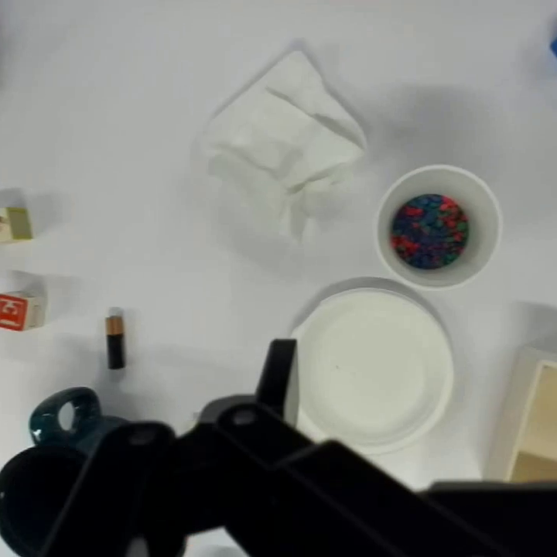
Horizontal centring check: should the mug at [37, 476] move left or right, with the camera held still?
=> Right.
On the screen, which way vertically is the white plate at [374, 353] from the mug? Up or down?
=> Up.
Which way in the image, up or down, should the robot move the cup to put it at the mug?
=> Down.
Seen from the wrist camera, is moving the mug toward the cup a move to the right or to the left?
=> Right.
In the photo, does the cup lie right or left of the napkin at [285, 140]?
=> Right.
Horizontally in the photo, is the path from the mug to the white plate at [374, 353] to the right or to the left?
=> Right.
Tell me whether the mug needs to go down or up in the image to reach the napkin at [285, 140].
=> Up.
